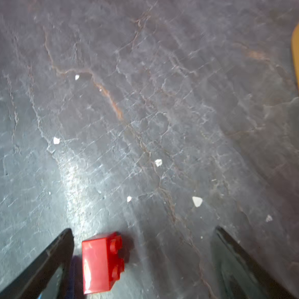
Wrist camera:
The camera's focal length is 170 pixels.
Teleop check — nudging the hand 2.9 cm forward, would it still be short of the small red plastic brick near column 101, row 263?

No.

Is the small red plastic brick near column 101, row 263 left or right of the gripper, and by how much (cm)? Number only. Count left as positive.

+2.6

